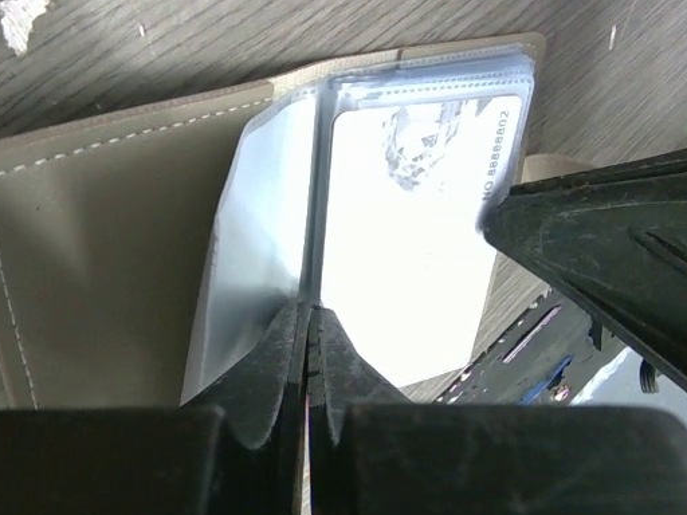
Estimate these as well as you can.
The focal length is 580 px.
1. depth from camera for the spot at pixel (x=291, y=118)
12.4 centimeters
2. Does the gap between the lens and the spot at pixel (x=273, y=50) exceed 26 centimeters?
No
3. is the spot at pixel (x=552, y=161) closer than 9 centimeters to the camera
No
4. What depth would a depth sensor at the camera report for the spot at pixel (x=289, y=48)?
12.2 centimeters
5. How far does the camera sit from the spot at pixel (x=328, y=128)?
12.7 centimeters
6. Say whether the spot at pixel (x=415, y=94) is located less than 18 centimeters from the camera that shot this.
Yes
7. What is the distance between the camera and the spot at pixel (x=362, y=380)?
9.4 centimeters
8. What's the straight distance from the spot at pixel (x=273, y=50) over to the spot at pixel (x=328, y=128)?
2.0 centimeters
